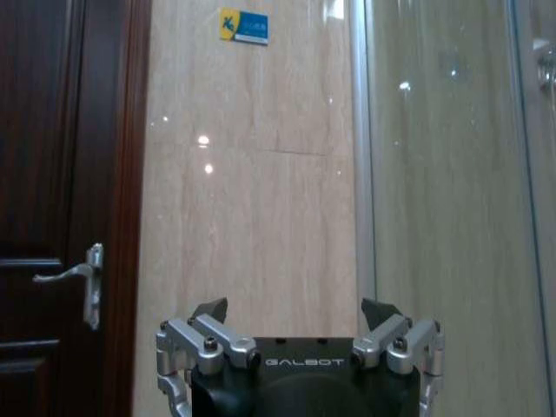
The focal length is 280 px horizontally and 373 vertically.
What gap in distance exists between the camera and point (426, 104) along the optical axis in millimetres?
538

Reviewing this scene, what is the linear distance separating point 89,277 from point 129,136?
0.260 m

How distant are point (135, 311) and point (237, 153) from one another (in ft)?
1.047

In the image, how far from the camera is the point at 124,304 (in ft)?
1.788

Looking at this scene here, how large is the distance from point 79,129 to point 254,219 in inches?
18.17

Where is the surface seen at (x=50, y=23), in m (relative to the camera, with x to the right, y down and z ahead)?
(-0.560, -0.349, 0.685)

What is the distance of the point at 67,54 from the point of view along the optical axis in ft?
2.245

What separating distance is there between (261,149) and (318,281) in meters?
0.254

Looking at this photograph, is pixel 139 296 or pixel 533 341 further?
pixel 139 296

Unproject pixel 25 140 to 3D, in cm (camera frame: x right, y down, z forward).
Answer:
(-59.5, -12.8, 65.4)

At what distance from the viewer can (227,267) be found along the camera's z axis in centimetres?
59.7

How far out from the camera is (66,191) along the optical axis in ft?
2.148

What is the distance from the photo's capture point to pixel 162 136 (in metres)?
0.607

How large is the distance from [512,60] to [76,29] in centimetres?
88.9

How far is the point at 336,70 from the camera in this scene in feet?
2.261

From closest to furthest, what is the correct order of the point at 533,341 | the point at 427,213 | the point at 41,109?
the point at 533,341 → the point at 427,213 → the point at 41,109

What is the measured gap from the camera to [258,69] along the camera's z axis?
659mm

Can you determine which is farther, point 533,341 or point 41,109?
point 41,109

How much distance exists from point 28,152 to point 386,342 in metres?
0.836

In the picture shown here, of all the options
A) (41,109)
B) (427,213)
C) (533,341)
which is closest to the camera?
(533,341)

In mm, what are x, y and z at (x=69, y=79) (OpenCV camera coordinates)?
(-511, -244, 680)

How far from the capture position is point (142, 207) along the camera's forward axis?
0.583 m
